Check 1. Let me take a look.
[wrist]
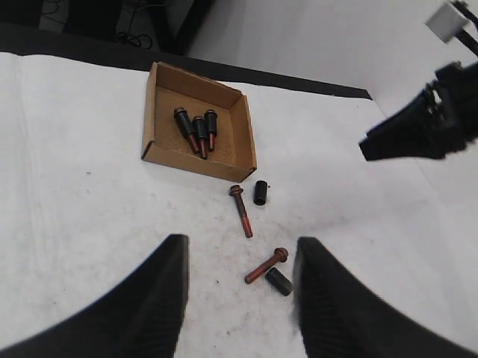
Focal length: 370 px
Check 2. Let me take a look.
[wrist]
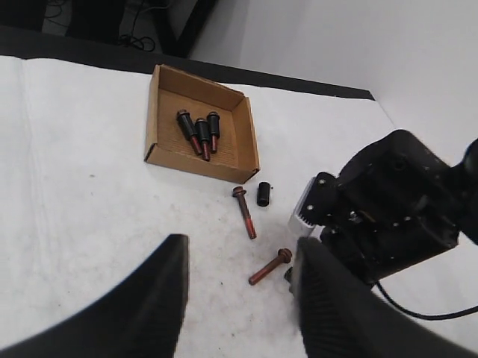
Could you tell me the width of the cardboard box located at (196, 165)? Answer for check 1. 0.159 m
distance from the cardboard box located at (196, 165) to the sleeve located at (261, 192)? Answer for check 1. 0.103 m
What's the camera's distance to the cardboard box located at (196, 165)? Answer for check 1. 0.489 m
